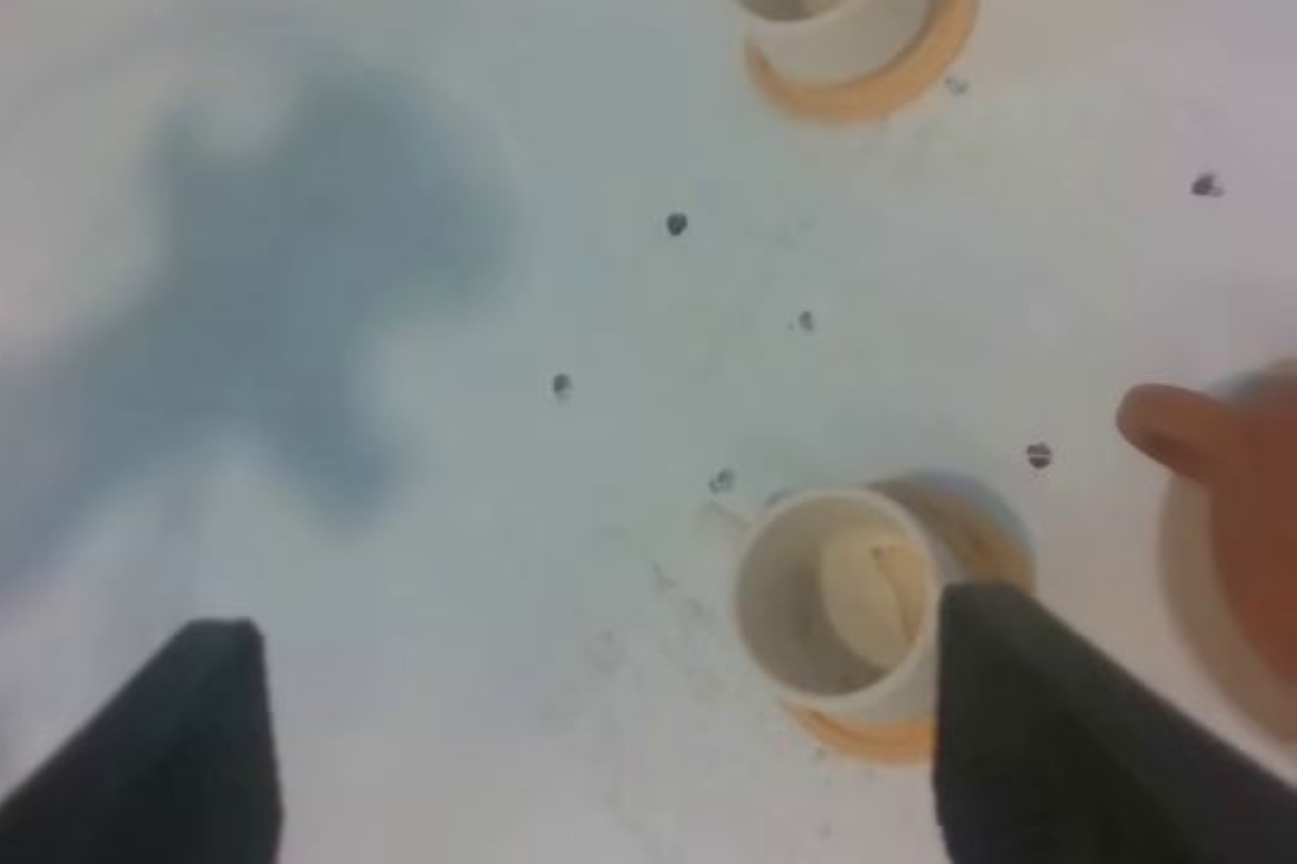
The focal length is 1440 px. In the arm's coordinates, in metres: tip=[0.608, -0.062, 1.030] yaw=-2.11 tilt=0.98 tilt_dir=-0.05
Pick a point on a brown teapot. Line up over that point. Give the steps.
Brown teapot: pixel (1236, 448)
Where the gripper would land: (1212, 843)
Gap right in the picture ≈ 0.028 m
Gap up in the picture ≈ 0.075 m
Picture right, in the arm's axes = (cos(yaw), sin(yaw)) = (cos(-2.11), sin(-2.11)) = (-0.513, -0.858)
Picture up, in the arm's axes = (-sin(yaw), cos(yaw)) = (0.858, -0.513)
Move = gap right × picture right + gap up × picture up = 0.028 × (-0.513, -0.858) + 0.075 × (0.858, -0.513) = (0.050, -0.062) m
New position = tip + move = (0.608, -0.062) + (0.050, -0.062) = (0.658, -0.124) m
Distance to move = √(0.050² + (-0.062)²) = 0.080 m
Lined up already (within 0.02 m)? 0.080 ≥ 0.02, so no
